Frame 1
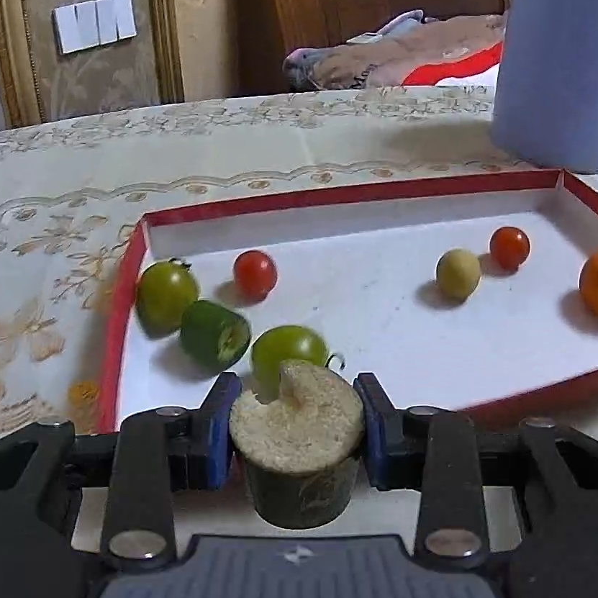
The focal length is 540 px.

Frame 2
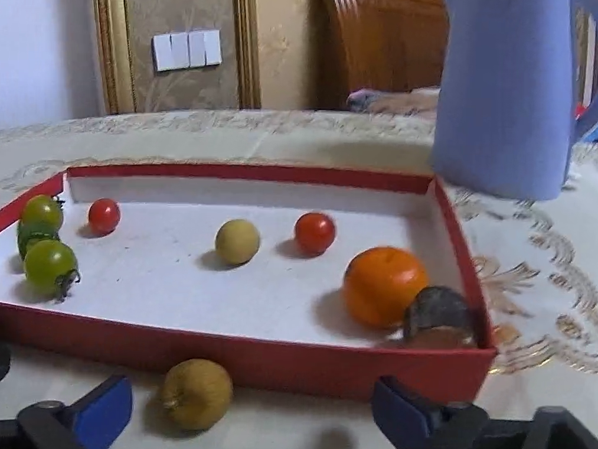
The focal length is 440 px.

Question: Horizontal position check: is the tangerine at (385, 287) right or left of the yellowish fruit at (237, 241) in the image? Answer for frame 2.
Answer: Right

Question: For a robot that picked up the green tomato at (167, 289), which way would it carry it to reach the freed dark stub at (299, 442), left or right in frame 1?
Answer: Right

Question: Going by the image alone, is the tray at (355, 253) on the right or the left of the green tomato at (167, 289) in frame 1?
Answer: Right

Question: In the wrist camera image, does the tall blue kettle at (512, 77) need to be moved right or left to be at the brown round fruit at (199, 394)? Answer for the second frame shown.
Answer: Left

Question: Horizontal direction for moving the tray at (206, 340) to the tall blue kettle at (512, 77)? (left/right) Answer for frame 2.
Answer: Right

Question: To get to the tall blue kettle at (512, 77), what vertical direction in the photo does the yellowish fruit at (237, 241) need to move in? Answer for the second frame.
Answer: Up

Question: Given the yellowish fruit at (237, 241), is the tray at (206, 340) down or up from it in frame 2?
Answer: Down

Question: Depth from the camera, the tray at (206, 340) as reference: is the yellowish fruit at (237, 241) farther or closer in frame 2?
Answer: Farther

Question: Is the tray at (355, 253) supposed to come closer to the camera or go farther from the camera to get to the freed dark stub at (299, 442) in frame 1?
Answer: Closer

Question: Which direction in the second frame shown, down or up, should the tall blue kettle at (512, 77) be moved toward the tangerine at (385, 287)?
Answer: Down

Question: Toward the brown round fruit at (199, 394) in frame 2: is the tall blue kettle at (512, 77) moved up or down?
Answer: Down

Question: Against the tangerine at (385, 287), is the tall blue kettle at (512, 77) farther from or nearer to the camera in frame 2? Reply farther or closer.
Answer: Farther

